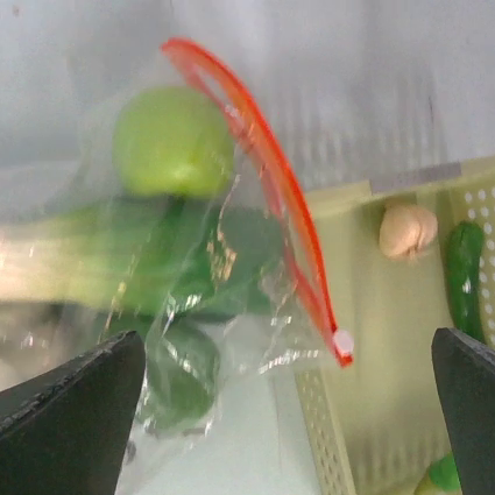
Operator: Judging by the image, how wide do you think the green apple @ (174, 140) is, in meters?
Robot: Best guess: 0.072 meters.
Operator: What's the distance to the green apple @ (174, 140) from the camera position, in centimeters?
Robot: Estimated at 29.6 centimeters.
